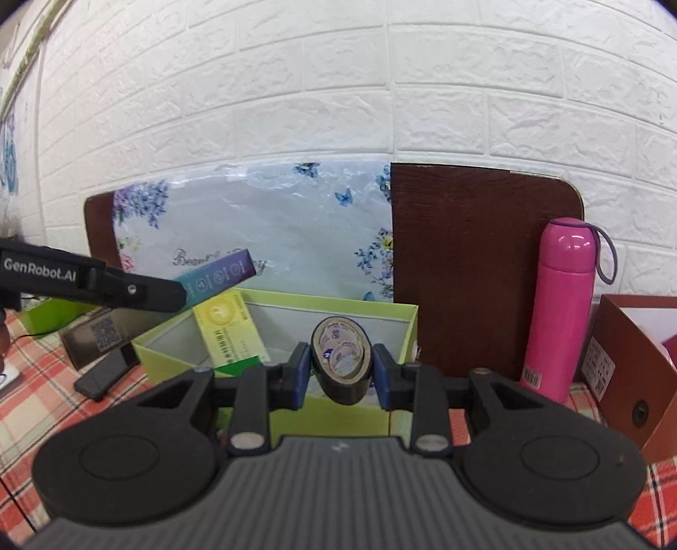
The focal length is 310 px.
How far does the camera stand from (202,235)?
0.407 m

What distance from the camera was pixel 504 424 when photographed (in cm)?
5.7

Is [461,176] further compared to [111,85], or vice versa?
[111,85]

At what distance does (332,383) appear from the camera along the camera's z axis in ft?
0.393

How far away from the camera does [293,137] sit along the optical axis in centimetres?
34.9

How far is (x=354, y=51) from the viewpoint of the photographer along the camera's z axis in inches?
11.49

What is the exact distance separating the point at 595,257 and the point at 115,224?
69.1cm

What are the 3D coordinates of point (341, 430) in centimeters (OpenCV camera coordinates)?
(0.1, 12.0, 21.9)

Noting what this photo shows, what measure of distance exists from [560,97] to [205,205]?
0.457 metres

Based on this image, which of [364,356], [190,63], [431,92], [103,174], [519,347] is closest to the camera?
[364,356]

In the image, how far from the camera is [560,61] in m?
0.221

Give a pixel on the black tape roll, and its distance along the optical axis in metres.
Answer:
(342, 364), 0.125 metres

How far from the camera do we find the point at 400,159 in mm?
322

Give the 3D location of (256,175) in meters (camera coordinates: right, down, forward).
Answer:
(-0.099, -0.117, 0.355)

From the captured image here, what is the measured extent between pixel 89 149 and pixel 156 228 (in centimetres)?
31.3

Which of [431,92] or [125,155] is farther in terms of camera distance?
[125,155]

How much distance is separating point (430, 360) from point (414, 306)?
0.264 feet

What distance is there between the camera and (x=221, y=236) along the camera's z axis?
15.62 inches
